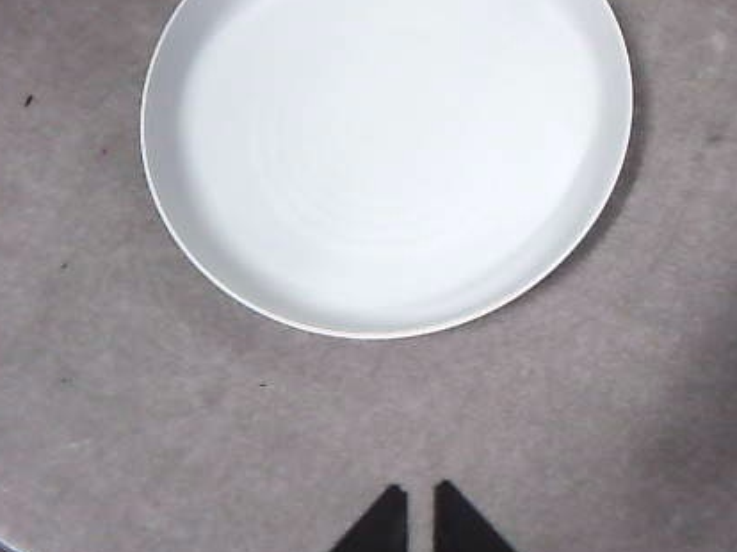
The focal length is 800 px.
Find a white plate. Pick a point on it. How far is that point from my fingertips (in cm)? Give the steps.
Where the fingertips would meet: at (422, 511), depth ≈ 12.3 cm
White plate: at (388, 97), depth ≈ 32.1 cm
Ahead = object depth - fingertip depth = 32.1 - 12.3 = 19.8 cm
Right of the fingertips ≈ -1.2 cm
Down from the fingertips ≈ -11.8 cm
Distance = √(ahead² + right² + down²) = √(19.8² + (-1.2)² + (-11.8)²) = 23.1 cm
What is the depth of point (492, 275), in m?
0.296
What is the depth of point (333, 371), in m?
0.298
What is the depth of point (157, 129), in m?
0.314
